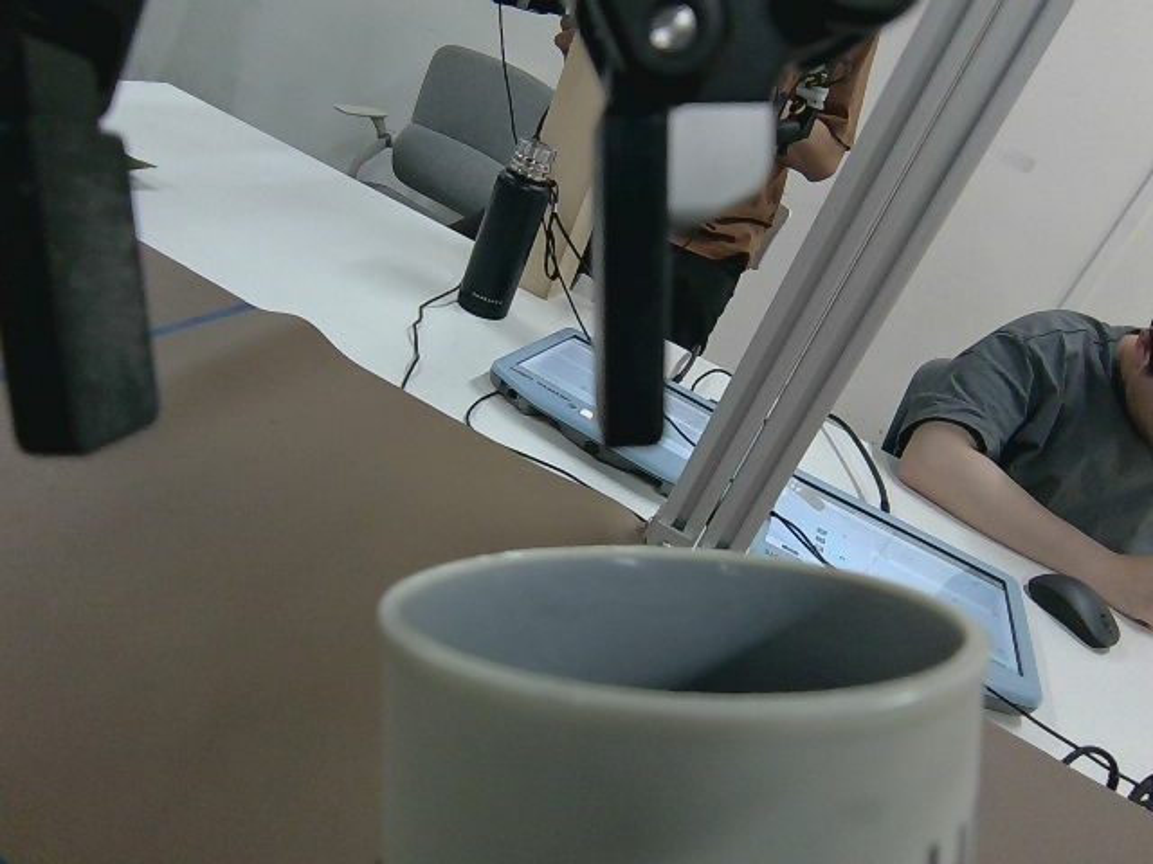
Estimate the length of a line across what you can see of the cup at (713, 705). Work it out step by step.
Real size: about 7.5 cm
Opposite edges: (386, 705), (980, 705)
Apparent size = 980 - 386 = 594 px
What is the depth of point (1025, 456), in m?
1.130
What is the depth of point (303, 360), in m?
0.625
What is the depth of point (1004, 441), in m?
1.133
